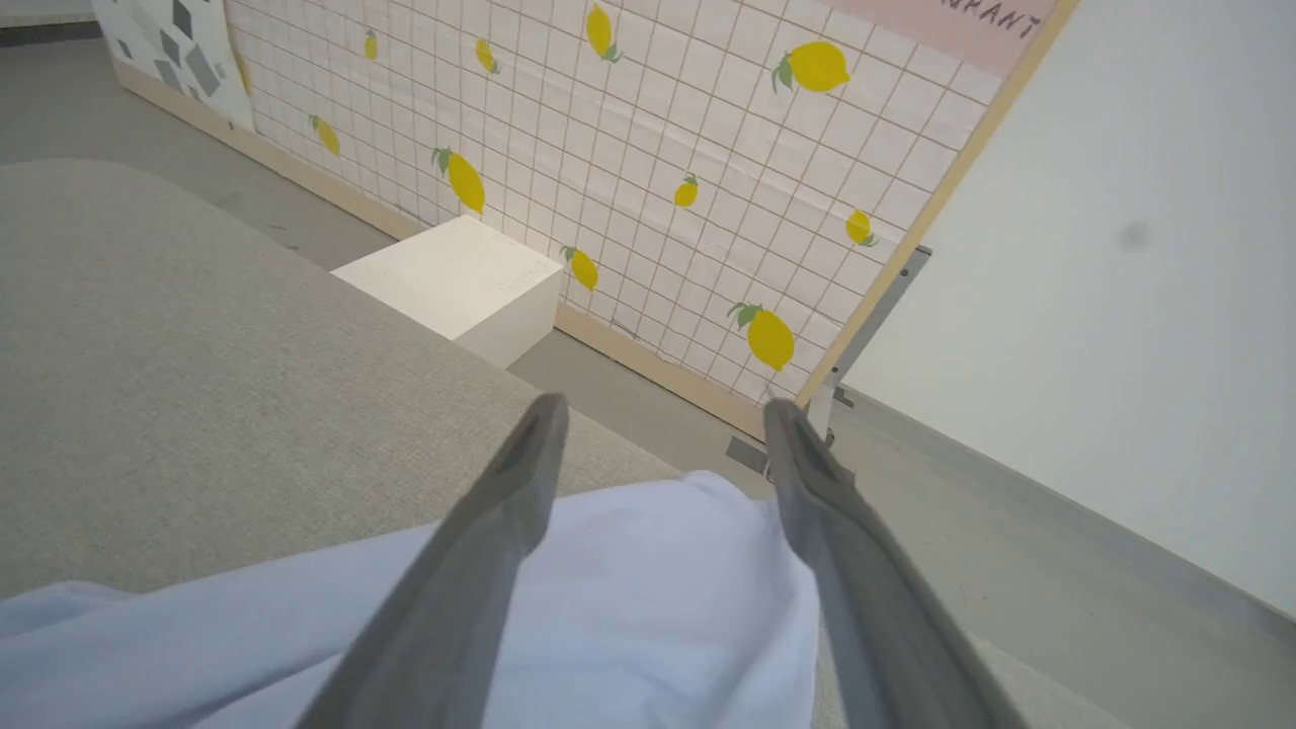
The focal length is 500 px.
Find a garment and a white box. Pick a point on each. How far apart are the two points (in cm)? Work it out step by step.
Garment: pixel (663, 611), depth ≈ 27.0 cm
White box: pixel (457, 276), depth ≈ 78.6 cm
Offset across the image ≈ 41.1 cm
Depth offset = 78.6 - 27.0 = 51.6 cm
Straight-line distance = √(offset across the image² + depth offset²) = √(41.1² + 51.6²) = 66.0 cm
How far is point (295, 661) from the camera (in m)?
0.20
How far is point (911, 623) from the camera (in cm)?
6.1
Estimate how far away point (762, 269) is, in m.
0.73
